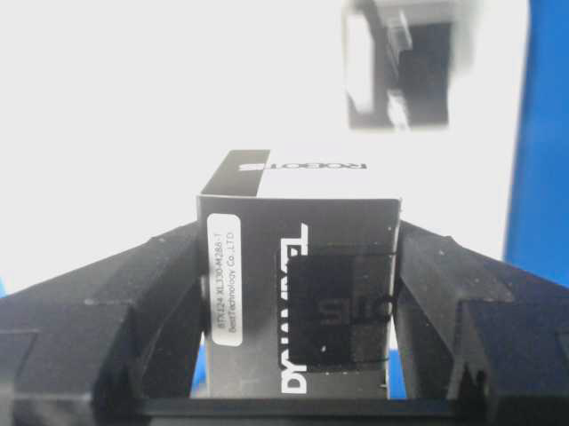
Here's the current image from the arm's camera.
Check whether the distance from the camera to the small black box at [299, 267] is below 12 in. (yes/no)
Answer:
Yes.
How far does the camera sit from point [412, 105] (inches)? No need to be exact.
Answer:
About 10 in.
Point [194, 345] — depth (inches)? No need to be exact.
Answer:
About 5 in.
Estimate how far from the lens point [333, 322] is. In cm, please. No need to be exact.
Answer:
About 14 cm.
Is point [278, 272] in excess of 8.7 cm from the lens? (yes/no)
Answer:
Yes.
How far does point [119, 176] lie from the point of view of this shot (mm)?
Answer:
About 337 mm.
